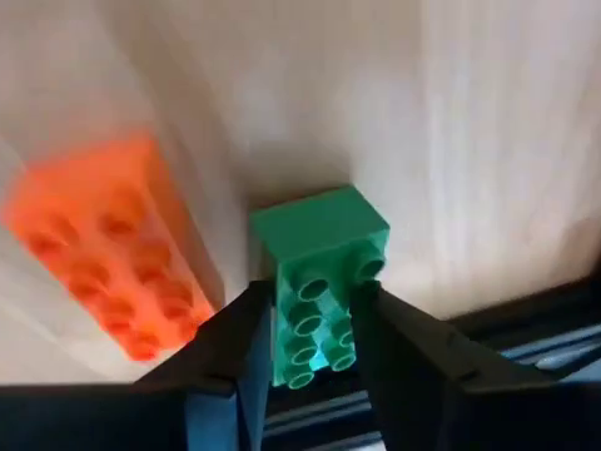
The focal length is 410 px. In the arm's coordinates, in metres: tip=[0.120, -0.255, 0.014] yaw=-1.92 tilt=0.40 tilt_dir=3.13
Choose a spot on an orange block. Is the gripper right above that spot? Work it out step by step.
Orange block: pixel (107, 244)
Where the gripper would land: (309, 296)
Offset right in the image ~ -0.048 m
Offset up in the image ~ 0.023 m
Image right, in the arm's axes = (cos(yaw), sin(yaw)) = (cos(-1.92), sin(-1.92)) = (-0.342, -0.940)
Image up, in the arm's axes = (-sin(yaw), cos(yaw)) = (0.940, -0.342)
Move = offset right * image right + offset up * image up = -0.048 * (-0.342, -0.940) + 0.023 * (0.940, -0.342) = (0.038, 0.037) m
Goal = tip + move = (0.120, -0.255) + (0.038, 0.037) = (0.158, -0.218) m
Distance to move = sqrt(0.038**2 + 0.037**2) = 0.053 m
Lined up (within 0.02 m)? 0.053 >= 0.02, so no
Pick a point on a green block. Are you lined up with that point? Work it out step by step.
Green block: pixel (316, 295)
Where the gripper would land: (309, 296)
Offset right in the image ~ -0.001 m
Offset up in the image ~ 0.007 m
Image right, in the arm's axes = (cos(yaw), sin(yaw)) = (cos(-1.92), sin(-1.92)) = (-0.342, -0.940)
Image up, in the arm's axes = (-sin(yaw), cos(yaw)) = (0.940, -0.342)
Move = offset right * image right + offset up * image up = -0.001 * (-0.342, -0.940) + 0.007 * (0.940, -0.342) = (0.007, -0.001) m
Goal = tip + move = (0.120, -0.255) + (0.007, -0.001) = (0.127, -0.256) m
Distance to move = sqrt(0.007**2 + (-0.001)**2) = 0.007 m
Lined up (within 0.02 m)? 0.007 < 0.02, so yes
